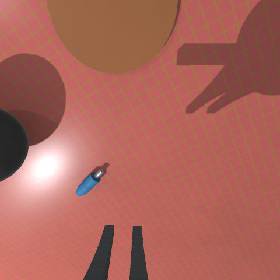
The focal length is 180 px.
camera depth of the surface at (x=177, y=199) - 20 centimeters
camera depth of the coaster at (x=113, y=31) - 13 centimeters
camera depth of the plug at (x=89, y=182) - 18 centimeters
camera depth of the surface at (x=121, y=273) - 26 centimeters
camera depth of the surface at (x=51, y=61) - 15 centimeters
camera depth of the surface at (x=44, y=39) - 14 centimeters
